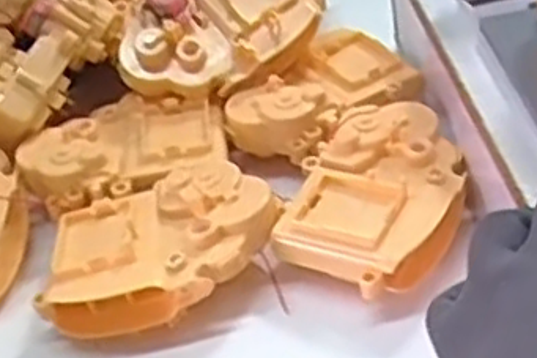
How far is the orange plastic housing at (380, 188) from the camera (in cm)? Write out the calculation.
Edges: (427, 105), (327, 275)
Actual size ≈ 8.9 cm
Apparent size = sqrt((427 - 327)^2 + (275 - 105)^2) = 197 px
Focal length ≈ 900 px
Depth = focal length * actual size / apparent size = 900 * 8.9 / 197 = 40.7 cm
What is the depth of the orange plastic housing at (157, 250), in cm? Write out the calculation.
Edges: (36, 301), (281, 202)
Actual size ≈ 11.6 cm
Apparent size = sqrt((281 - 36)^2 + (301 - 202)^2) = 264 px
Depth = focal length * actual size / apparent size = 900 * 11.6 / 264 = 39.5 cm
